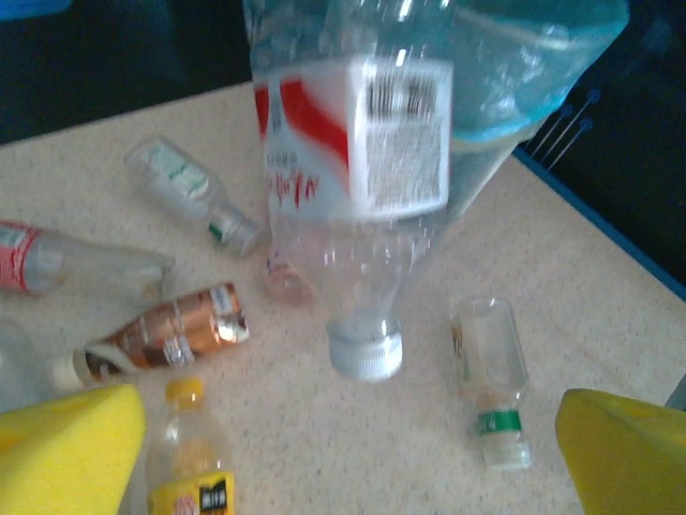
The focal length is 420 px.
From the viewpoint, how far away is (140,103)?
56.9 centimetres

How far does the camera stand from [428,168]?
0.147 metres

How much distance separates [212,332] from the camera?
14.59 inches

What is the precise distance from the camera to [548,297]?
53.6cm

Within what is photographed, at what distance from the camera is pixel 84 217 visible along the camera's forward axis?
466 millimetres

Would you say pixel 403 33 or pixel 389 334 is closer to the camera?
pixel 403 33

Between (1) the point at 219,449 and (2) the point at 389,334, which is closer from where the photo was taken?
(2) the point at 389,334

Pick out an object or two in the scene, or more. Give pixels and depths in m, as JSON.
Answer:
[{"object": "table", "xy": [375, 440], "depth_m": 0.395}]

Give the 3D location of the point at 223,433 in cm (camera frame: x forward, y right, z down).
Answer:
(37.2, -10.7, 15.8)

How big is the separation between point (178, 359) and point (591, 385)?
0.448 metres

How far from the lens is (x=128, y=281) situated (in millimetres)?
385

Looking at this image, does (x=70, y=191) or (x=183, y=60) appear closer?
(x=70, y=191)

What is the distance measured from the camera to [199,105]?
1.988 feet

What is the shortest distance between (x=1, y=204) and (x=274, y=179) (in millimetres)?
460

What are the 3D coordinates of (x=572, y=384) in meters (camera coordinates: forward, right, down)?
(0.472, 0.262, 0.145)

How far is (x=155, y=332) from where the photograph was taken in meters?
0.358

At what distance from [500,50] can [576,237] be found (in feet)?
1.290

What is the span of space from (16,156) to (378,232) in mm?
542
